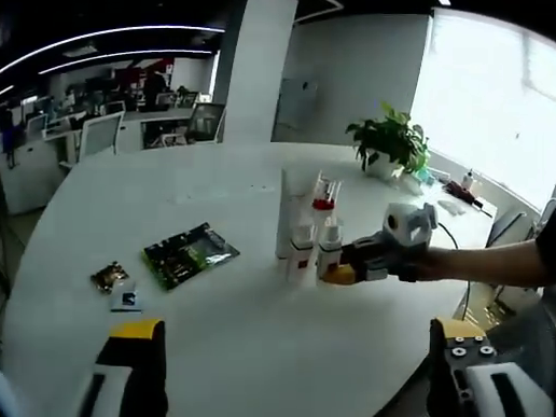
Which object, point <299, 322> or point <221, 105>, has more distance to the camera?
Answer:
Point <221, 105> is farther.
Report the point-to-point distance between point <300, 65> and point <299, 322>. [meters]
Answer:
Approximately 3.93 m.
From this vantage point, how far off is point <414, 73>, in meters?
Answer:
It's about 1.90 m away.
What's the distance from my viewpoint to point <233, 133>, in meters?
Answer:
The depth is 2.88 m.
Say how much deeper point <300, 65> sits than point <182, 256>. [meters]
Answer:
About 2.88 m.
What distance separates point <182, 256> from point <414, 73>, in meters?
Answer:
Around 2.79 m, point to point.
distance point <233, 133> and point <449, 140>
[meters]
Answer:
Estimated: 2.62 m.
